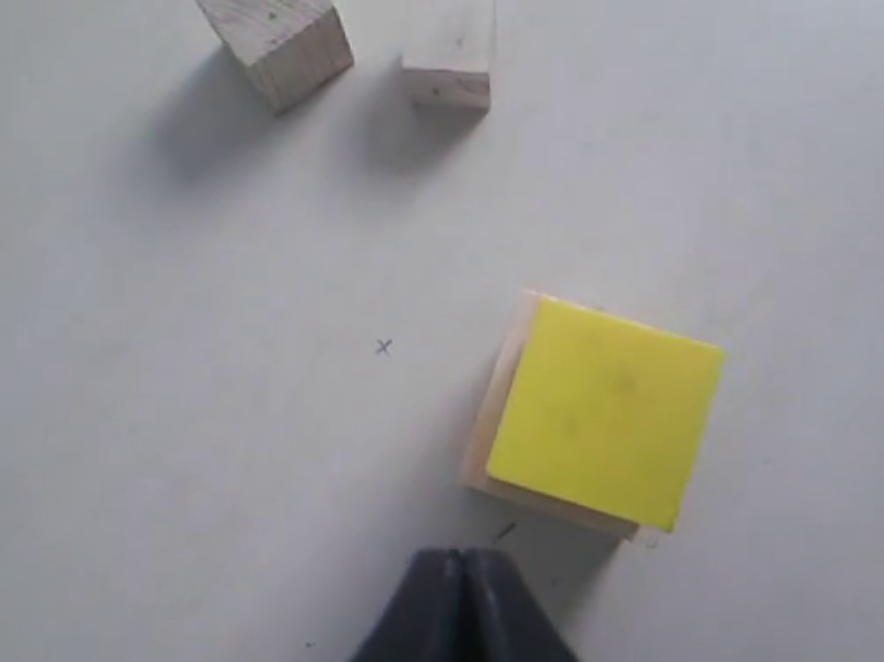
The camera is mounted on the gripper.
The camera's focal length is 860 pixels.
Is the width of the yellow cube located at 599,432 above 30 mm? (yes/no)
Yes.

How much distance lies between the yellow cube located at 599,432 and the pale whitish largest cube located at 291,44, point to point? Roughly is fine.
~241 mm

